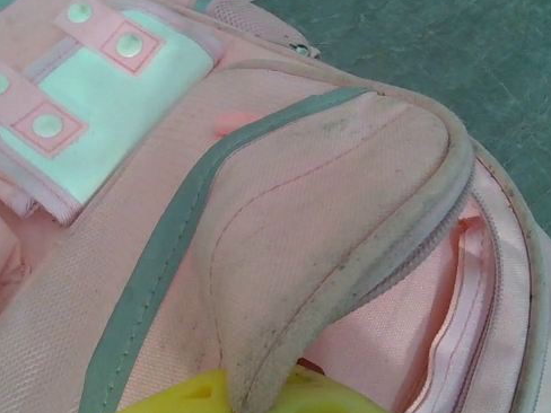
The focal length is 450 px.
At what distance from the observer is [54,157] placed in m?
0.19

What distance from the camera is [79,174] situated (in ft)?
0.60

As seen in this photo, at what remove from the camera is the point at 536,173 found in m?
0.36

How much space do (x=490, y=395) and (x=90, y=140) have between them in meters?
0.19

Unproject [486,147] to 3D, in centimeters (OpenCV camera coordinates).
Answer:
(16.8, -4.7, 36.7)

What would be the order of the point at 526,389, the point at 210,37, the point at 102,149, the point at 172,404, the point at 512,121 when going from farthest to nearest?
the point at 512,121 → the point at 210,37 → the point at 102,149 → the point at 526,389 → the point at 172,404

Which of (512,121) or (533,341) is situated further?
(512,121)

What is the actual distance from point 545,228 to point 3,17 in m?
0.38

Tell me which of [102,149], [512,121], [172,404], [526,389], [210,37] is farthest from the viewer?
[512,121]

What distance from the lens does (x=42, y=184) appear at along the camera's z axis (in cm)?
18.1

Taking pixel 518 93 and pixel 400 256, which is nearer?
pixel 400 256

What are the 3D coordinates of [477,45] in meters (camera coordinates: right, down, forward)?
(0.184, -0.147, 0.423)

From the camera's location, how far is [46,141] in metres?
0.19

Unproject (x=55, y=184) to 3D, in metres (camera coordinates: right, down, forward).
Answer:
(-0.093, -0.009, 0.181)

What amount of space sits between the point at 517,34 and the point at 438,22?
0.08 metres

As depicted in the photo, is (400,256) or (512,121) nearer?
(400,256)

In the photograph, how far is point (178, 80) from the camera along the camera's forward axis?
213mm

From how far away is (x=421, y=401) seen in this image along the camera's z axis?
0.17 meters

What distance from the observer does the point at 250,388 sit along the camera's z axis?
0.07 metres

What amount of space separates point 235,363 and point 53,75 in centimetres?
18.8

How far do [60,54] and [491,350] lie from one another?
0.23 meters

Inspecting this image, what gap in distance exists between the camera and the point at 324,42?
39.8 centimetres

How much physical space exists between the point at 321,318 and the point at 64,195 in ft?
0.49
